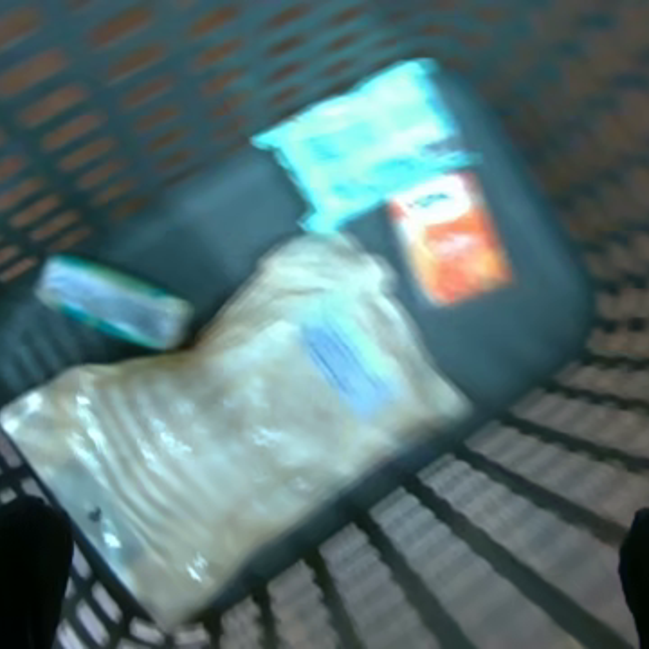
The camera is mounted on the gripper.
Suppose the fingertips of the gripper sit at the origin. Along the camera axes, x right, y down, z forward, where is the teal packet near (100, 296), in cm?

(-12.5, -4.9, 20.9)

